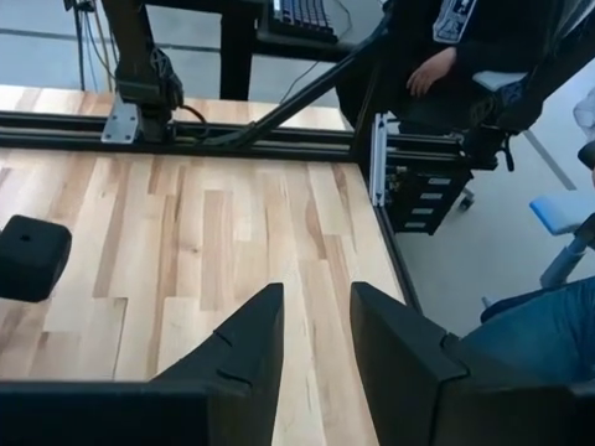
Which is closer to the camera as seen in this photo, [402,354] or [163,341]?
[402,354]

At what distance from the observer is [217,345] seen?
6.8cm

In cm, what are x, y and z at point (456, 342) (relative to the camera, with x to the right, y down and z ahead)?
(2.8, 2.1, 7.1)

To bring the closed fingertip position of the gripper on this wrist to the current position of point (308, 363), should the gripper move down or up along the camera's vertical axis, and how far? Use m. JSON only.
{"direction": "down", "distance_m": 0.144}

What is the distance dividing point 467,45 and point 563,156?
1539 millimetres

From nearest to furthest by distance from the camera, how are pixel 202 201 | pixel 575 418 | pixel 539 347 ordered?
1. pixel 575 418
2. pixel 202 201
3. pixel 539 347

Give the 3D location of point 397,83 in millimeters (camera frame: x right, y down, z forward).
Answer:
(154, -217, 630)

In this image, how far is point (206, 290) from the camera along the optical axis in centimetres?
51.0

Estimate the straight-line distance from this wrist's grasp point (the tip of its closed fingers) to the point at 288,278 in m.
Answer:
0.440

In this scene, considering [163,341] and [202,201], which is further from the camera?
[202,201]

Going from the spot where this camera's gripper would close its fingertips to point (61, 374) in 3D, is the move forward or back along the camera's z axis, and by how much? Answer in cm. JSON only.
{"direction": "forward", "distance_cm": 30.1}

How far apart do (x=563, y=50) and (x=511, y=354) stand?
1.842 feet

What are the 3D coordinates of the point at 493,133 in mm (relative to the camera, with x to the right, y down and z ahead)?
(354, -162, 736)

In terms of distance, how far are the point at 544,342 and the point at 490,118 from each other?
0.431 metres

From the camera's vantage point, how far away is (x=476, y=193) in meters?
2.065

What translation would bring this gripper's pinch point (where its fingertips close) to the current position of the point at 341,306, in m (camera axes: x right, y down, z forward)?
(0.051, 0.090, 0.420)

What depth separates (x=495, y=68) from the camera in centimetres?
130.0

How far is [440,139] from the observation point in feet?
2.641

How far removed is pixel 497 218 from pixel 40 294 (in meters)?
2.055

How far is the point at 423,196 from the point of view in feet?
2.656

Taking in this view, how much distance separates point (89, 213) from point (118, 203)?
0.041m

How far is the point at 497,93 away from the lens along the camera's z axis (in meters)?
0.697

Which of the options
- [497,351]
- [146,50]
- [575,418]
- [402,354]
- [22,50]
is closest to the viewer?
[575,418]

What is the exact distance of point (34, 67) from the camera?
2.114 m

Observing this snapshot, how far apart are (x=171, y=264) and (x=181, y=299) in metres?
0.056

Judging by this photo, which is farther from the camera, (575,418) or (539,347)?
(539,347)

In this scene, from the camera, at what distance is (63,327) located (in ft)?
1.458
